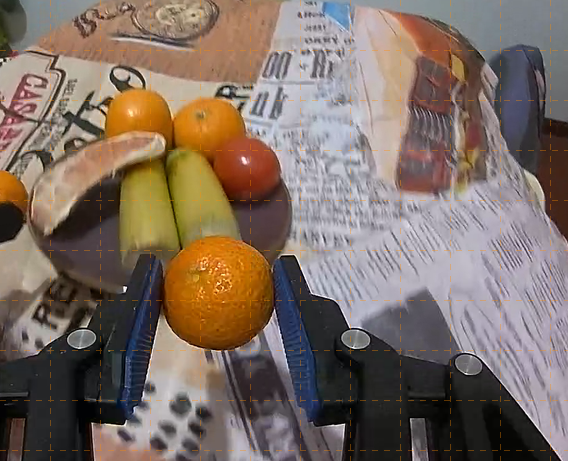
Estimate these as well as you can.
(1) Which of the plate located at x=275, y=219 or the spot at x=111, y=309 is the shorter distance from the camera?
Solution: the spot at x=111, y=309
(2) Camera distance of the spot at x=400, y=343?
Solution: 22.4 cm
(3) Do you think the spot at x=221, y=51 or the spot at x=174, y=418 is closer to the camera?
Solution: the spot at x=174, y=418
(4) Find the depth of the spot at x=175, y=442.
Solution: 18.0 cm
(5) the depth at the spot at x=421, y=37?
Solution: 44.5 cm
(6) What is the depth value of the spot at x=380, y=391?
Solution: 6.9 cm
